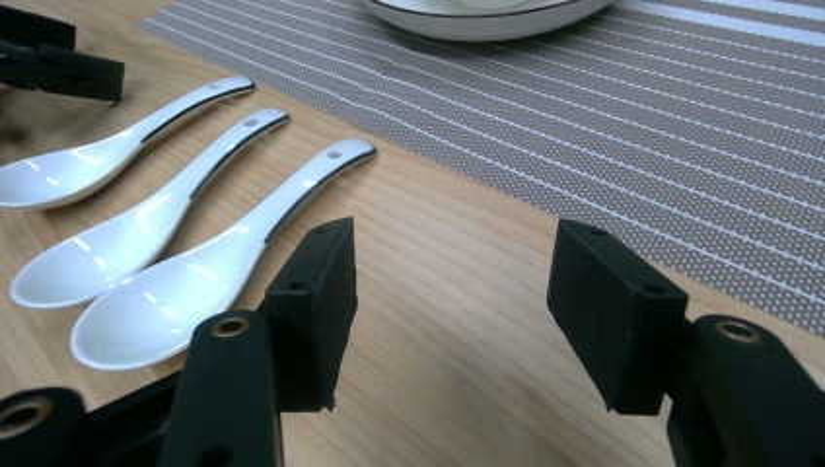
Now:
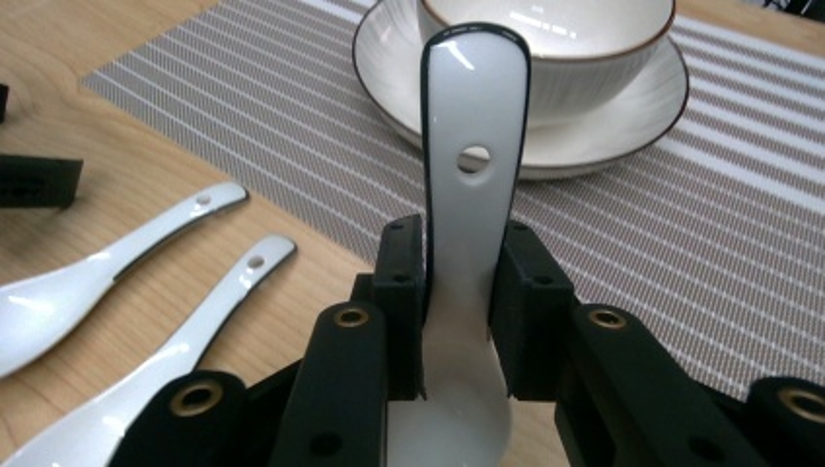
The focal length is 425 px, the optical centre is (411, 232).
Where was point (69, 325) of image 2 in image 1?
[108, 174]
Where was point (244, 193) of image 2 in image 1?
[250, 82]
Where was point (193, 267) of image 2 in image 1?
[206, 137]
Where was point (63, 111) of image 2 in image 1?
[119, 47]
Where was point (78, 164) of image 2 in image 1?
[121, 65]
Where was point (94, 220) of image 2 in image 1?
[135, 114]
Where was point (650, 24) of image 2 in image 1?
out of view
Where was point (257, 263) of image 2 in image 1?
[255, 126]
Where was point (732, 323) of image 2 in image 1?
[701, 145]
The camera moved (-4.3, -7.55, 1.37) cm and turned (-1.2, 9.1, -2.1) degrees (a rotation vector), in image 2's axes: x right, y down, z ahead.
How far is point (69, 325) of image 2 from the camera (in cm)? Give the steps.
In image 1: (108, 174)
Lens distortion: small
Corrected for the turn = (108, 174) rotated by (1.2, -9.1, 2.1) degrees = (-6, 142)
Disparity in y = 142 − 325 = -183 px
Pixels from centre = 142 − 232 = -90 px
Depth = (focal length × move down − pixels from centre × move ahead) / disparity = (425 × (-7.55) − (-90) × 1.37) / (-183) = (-3208.75 − (-123.3)) / (-183) = -3085.45 / (-183) = 16.9 cm
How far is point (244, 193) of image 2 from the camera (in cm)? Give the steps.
In image 1: (250, 82)
Lens distortion: small
Corrected for the turn = (250, 82) rotated by (1.2, -9.1, 2.1) degrees = (172, 52)
Disparity in y = 52 − 193 = -141 px
Pixels from centre = 52 − 232 = -180 px
Depth = (focal length × move down − pixels from centre × move ahead) / disparity = (425 × (-7.55) − (-180) × 1.37) / (-141) = (-3208.75 − (-246.6)) / (-141) = -2962.15 / (-141) = 21.0 cm
